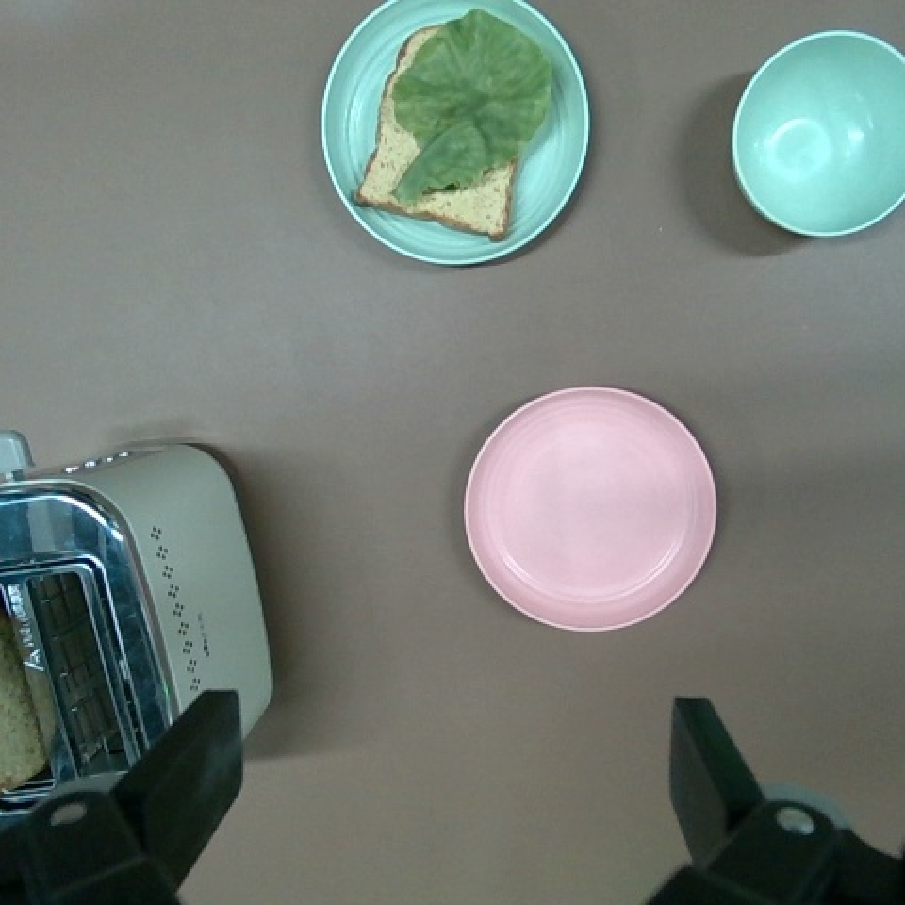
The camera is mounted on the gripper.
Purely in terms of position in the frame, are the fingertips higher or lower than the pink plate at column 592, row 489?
lower

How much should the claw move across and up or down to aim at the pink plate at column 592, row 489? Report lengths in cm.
8.2 right, 0.1 up

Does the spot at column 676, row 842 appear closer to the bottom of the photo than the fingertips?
yes

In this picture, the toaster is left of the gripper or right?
left

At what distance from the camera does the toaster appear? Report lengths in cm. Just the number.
43.9

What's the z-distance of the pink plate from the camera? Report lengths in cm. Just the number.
59.7

